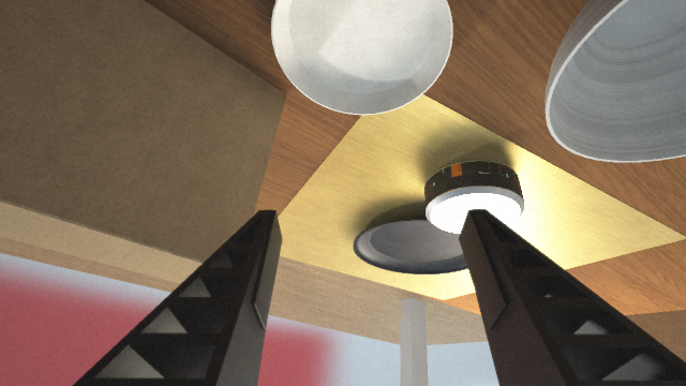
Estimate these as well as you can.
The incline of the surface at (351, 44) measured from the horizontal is 0°.
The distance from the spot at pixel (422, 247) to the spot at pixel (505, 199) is 185 mm.
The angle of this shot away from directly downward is 58°.
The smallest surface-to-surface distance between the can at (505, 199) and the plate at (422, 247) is 8 mm.
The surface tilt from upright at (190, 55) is 0°.
